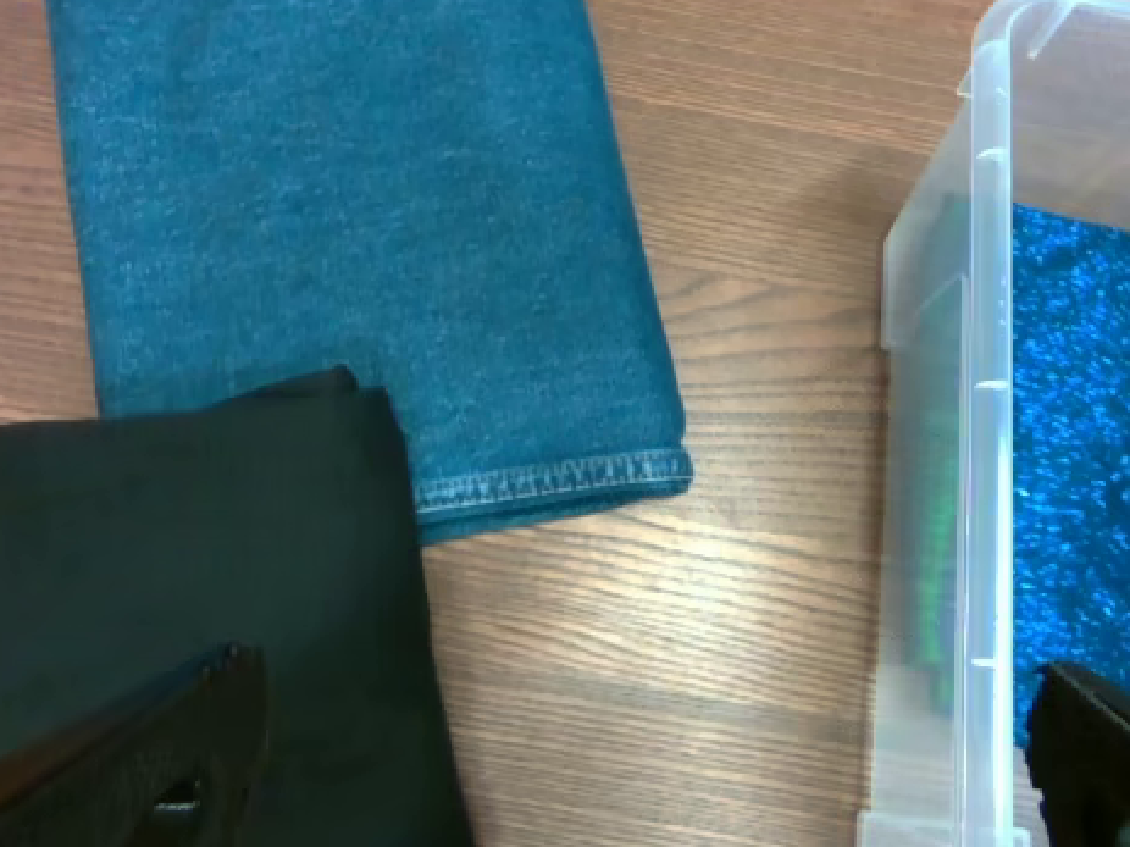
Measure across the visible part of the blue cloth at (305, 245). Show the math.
True size ~ 22.1 cm
Edges: (83, 277), (627, 200)
Size in the image = sqrt((627 - 83)**2 + (277 - 200)**2) = 549 px
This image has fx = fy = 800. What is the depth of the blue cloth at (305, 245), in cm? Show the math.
Depth = focal length * true size / size in the image = 800 * 22.1 / 549 = 32.2 cm
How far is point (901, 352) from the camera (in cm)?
36.0
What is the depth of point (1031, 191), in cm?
36.7
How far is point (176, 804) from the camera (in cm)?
8.2
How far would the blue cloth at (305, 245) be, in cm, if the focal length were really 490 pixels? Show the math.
Depth = focal length * true size / size in the image = 490 * 22.1 / 549 = 19.7 cm
